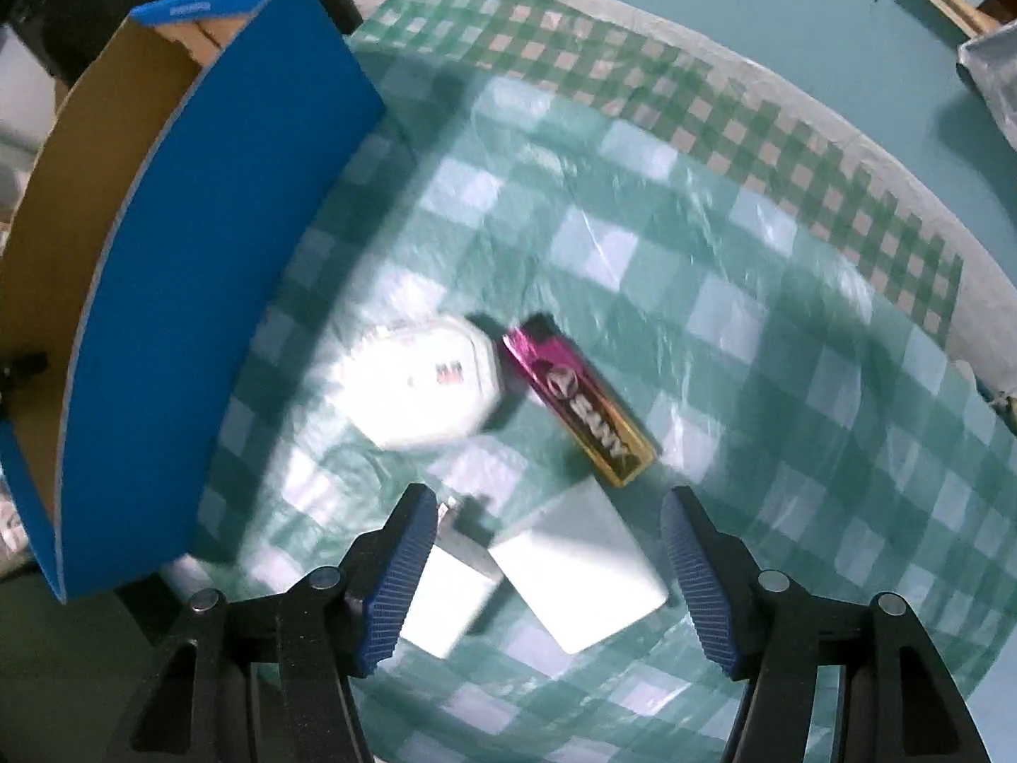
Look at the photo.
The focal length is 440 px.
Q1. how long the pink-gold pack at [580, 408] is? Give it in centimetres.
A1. 7.9 cm

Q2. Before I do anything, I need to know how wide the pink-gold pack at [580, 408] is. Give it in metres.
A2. 0.025 m

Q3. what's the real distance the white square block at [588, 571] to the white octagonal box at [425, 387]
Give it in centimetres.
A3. 9.5 cm

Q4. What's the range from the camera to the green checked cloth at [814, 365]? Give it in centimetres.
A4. 17.9 cm

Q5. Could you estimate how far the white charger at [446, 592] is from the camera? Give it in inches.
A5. 6.2 in

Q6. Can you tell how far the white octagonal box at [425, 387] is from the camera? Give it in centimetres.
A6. 16.7 cm

